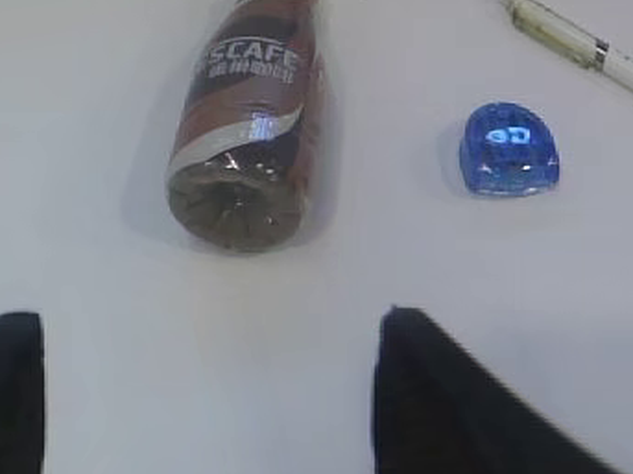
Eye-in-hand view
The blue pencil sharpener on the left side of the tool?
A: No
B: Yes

A: No

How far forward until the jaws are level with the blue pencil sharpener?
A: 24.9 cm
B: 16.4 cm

A: 24.9 cm

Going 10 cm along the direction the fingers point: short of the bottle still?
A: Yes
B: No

A: Yes

